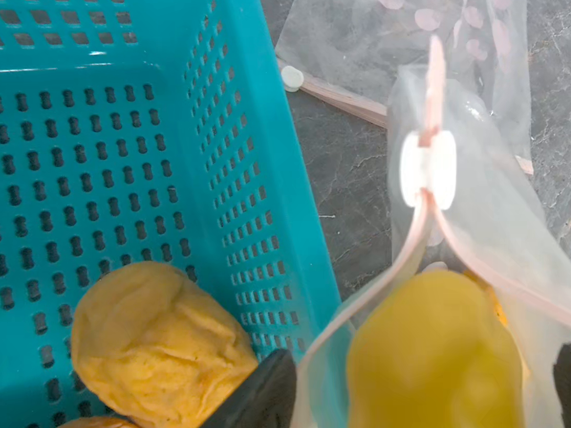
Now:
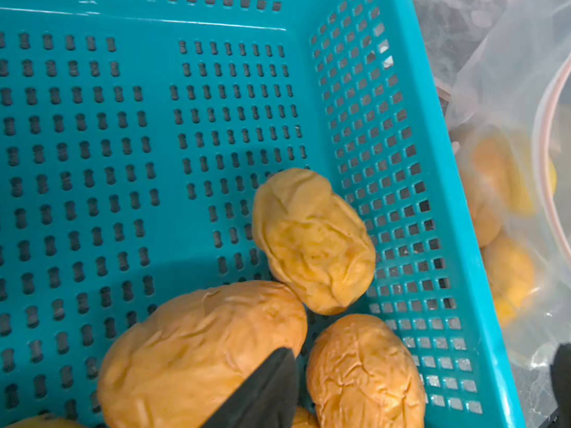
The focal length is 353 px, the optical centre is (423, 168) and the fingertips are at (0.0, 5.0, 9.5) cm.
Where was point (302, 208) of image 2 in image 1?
[116, 337]
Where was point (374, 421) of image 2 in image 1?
out of view
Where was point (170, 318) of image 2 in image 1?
out of view
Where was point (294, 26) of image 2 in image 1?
[165, 58]
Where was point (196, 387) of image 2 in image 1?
out of view
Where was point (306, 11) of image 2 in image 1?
[173, 38]
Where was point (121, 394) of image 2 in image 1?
out of view
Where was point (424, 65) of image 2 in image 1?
[280, 123]
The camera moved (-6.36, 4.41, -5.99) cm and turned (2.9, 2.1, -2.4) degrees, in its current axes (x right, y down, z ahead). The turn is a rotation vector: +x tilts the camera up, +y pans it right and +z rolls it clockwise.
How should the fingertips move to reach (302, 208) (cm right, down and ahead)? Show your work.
In image 1: (116, 337)
Lens distortion: small
Without the rotation = (116, 337) rotated by (-2.9, -2.1, 2.4) degrees = (76, 352)
Disparity in x = 76 − 302 = -226 px
Pixels from centre = 76 − 423 = -347 px
Depth = (focal length × move right − pixels from centre × move ahead) / disparity = (353 × (-6.36) − (-347) × (-5.99)) / (-226) = (-2245.08 − 2078.53) / (-226) = -4323.61 / (-226) = 19.1 cm
Right of the camera ≈ -6.6 cm
Down from the camera ≈ 2.0 cm
From the fingertips = (right, down, depth) − fingertips = (-6.6, 2.0, 19.1) − (0.0, 5.0, 9.5) = (-6.6, -3.0, 9.6) cm
Between the fingers? no
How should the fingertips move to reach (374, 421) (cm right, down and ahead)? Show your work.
In image 1: out of view, so can't triangulate
Depth ≈ 18.3 cm
Right of the camera ≈ -2.6 cm
Down from the camera ≈ 12.3 cm
From the fingertips = (right, down, depth) − fingertips = (-2.6, 12.3, 18.3) − (0.0, 5.0, 9.5) = (-2.6, 7.3, 8.8) cm
Between the fingers? no
